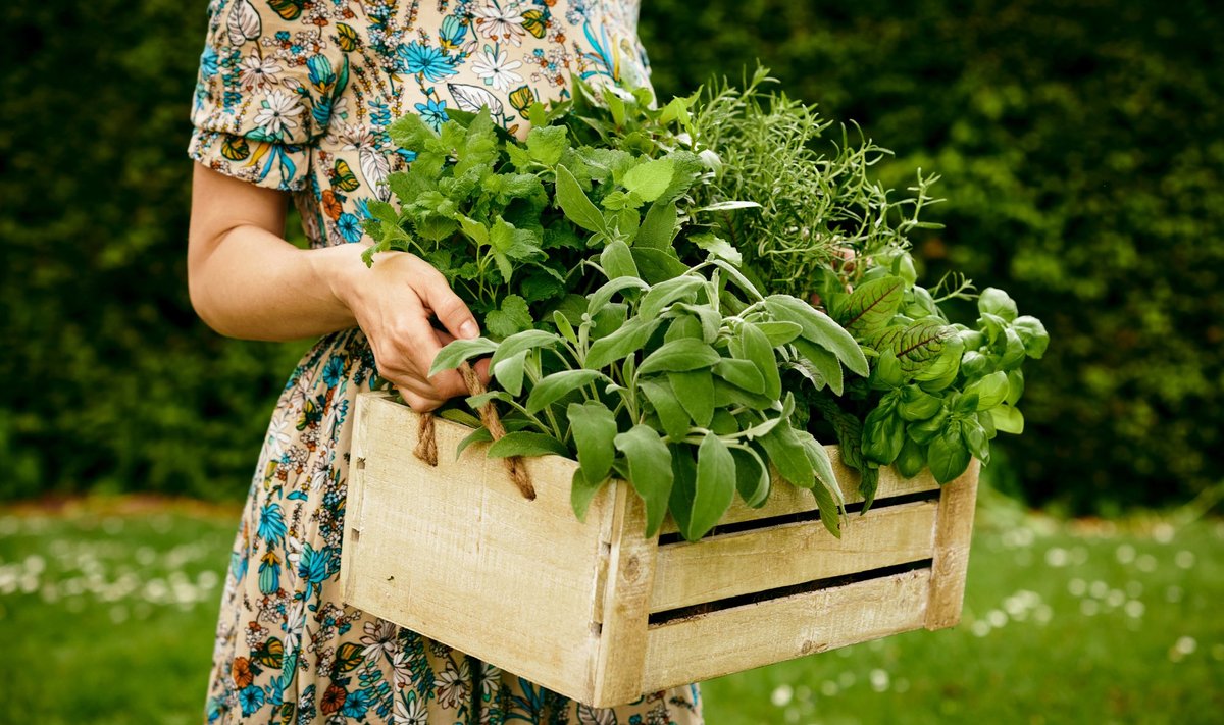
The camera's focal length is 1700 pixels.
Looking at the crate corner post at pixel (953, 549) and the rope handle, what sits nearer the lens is the rope handle.
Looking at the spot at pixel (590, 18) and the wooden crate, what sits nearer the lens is the wooden crate.
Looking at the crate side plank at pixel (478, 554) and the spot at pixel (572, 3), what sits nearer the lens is the crate side plank at pixel (478, 554).
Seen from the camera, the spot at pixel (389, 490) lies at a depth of one hundred forty centimetres.
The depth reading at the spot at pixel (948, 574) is one hundred fifty centimetres.
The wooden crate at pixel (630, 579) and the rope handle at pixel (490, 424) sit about sixteen centimetres from each other.
